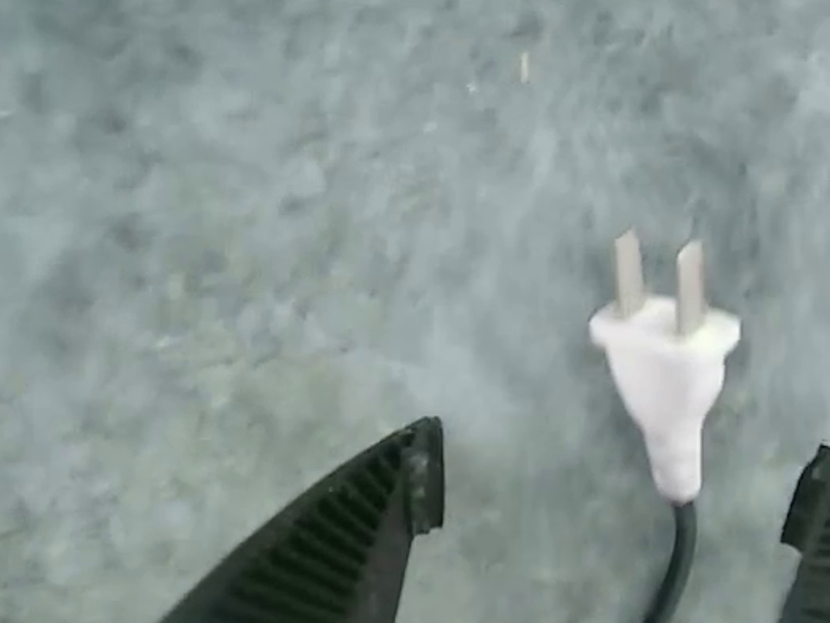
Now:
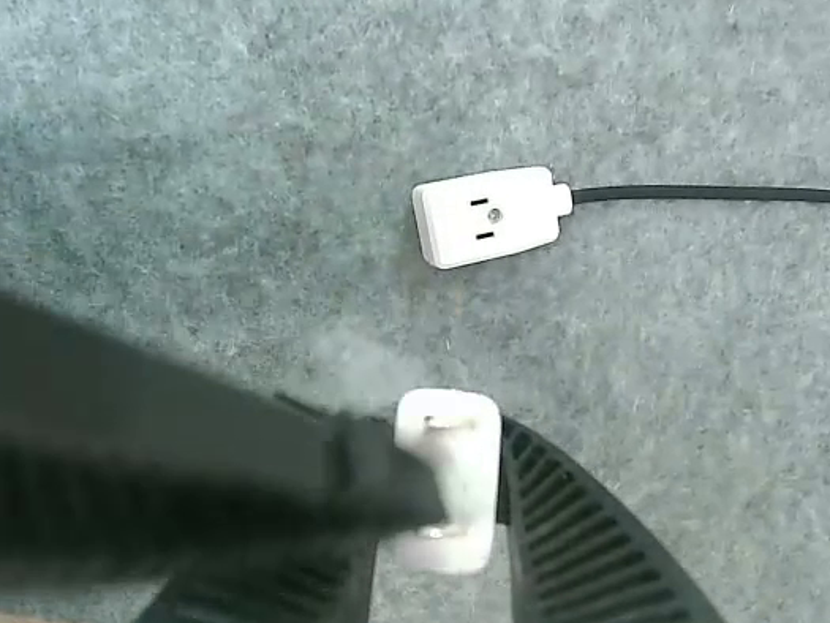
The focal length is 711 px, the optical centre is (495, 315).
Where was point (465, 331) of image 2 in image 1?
[561, 22]
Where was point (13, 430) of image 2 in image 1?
on the gripper
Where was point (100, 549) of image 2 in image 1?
on the gripper
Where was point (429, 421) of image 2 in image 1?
moved
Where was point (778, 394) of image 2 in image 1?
out of view
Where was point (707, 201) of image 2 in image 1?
out of view
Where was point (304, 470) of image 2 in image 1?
on the gripper
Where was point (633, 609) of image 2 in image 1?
on the gripper
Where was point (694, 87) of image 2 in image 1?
out of view
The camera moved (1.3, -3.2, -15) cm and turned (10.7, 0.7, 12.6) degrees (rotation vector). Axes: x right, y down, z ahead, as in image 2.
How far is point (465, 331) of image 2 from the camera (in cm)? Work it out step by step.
In image 1: (561, 22)
Lens distortion: small
With the camera's turn undone = (561, 22) rotated by (-10.7, -0.7, -12.6) degrees = (501, 161)
Parallax in y = 161 - 331 = -170 px
Pixels from centre = 161 - 315 = -154 px
Depth = (focal length * move down - pixels from centre * move ahead) / parallax = (711 * (-3.2) - (-154) * (-15)) / (-170) = (-2275.2 - 2310) / (-170) = -4585.2 / (-170) = 27.0 cm
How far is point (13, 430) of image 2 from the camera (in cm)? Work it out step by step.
In image 1: it moves with the camera, so can't triangulate
Depth by eye ~ 6.0 cm
